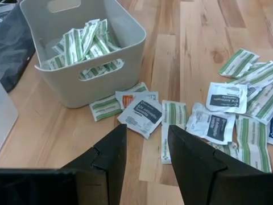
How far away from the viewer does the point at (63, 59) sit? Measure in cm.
29.2 cm

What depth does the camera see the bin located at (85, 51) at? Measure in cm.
28.1 cm

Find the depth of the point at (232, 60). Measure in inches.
12.3 in

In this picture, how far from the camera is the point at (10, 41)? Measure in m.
0.296 m

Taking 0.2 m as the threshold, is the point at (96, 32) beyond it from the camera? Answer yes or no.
yes

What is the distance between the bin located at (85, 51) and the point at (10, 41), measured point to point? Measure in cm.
13.3 cm

